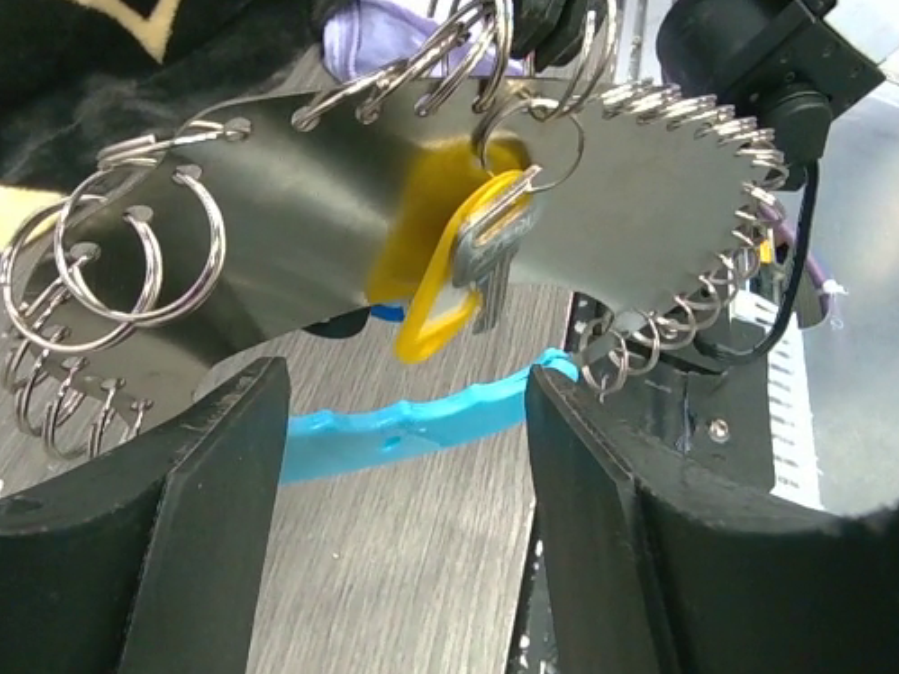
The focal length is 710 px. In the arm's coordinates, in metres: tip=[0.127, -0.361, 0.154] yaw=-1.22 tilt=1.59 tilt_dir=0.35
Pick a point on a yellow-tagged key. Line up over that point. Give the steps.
Yellow-tagged key: pixel (469, 265)
Where the gripper would land: (403, 375)
Gap right in the picture ≈ 0.004 m
Gap up in the picture ≈ -0.001 m
Picture right, in the arm's axes = (cos(yaw), sin(yaw)) = (cos(-1.22), sin(-1.22)) = (0.344, -0.939)
Picture up, in the arm's axes = (-sin(yaw), cos(yaw)) = (0.939, 0.344)
Move = gap right × picture right + gap up × picture up = 0.004 × (0.344, -0.939) + (-0.001) × (0.939, 0.344) = (0.000, -0.004) m
Goal = tip + move = (0.127, -0.361) + (0.000, -0.004) = (0.127, -0.365) m
Distance to move = √(0.000² + (-0.004)²) = 0.004 m
Lined up already (within 0.02 m)? 0.004 < 0.02, so yes
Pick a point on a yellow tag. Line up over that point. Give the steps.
Yellow tag: pixel (424, 292)
Where the gripper would land: (403, 375)
Gap right in the picture ≈ -0.002 m
Gap up in the picture ≈ -0.003 m
Picture right, in the arm's axes = (cos(yaw), sin(yaw)) = (cos(-1.22), sin(-1.22)) = (0.344, -0.939)
Picture up, in the arm's axes = (-sin(yaw), cos(yaw)) = (0.939, 0.344)
Move = gap right × picture right + gap up × picture up = -0.002 × (0.344, -0.939) + (-0.003) × (0.939, 0.344) = (-0.004, 0.001) m
Goal = tip + move = (0.127, -0.361) + (-0.004, 0.001) = (0.123, -0.360) m
Distance to move = √((-0.004)² + 0.001²) = 0.004 m
Lined up already (within 0.02 m)? 0.004 < 0.02, so yes
